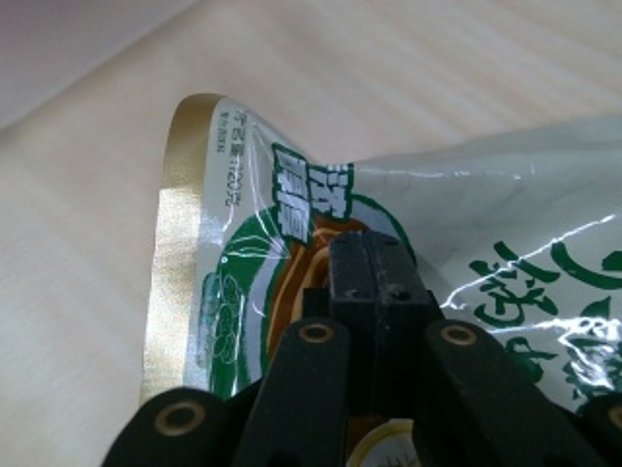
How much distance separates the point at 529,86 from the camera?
13.5cm

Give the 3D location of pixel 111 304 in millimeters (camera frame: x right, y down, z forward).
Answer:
(-53, 19, 112)

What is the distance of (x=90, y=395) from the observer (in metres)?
0.106

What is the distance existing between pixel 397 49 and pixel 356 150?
0.045m

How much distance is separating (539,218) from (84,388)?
0.119 m

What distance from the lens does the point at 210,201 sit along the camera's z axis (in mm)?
95

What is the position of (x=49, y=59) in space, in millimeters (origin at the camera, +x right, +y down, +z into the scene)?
(-81, -54, 132)

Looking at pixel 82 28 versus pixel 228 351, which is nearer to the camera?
pixel 228 351

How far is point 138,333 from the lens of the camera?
110 millimetres

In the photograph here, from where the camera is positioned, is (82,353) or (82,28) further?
(82,28)

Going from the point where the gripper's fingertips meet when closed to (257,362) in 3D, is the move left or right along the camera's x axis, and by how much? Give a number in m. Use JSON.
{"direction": "left", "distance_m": 0.022}

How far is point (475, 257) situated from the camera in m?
0.100

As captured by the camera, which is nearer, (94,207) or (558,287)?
(558,287)

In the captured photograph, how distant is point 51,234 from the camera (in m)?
0.117

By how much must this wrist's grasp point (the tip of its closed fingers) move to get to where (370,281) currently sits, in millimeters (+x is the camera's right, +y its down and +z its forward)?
(0, 2, -32)

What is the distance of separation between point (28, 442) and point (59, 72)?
10.4 centimetres

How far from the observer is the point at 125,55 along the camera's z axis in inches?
5.24

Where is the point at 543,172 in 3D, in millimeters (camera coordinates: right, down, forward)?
(54, -14, 97)

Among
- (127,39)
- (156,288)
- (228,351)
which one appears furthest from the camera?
(127,39)

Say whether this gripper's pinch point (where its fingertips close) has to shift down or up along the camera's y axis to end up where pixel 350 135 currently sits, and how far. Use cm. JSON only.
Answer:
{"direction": "up", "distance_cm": 3.6}

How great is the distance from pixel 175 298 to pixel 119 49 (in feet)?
0.285

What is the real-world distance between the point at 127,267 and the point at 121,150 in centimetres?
3.5

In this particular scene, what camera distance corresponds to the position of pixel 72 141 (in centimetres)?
12.5

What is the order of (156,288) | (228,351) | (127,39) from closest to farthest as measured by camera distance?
(228,351)
(156,288)
(127,39)

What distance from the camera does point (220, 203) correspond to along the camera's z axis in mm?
95

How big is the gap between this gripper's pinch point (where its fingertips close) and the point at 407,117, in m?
0.049

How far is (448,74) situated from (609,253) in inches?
2.85
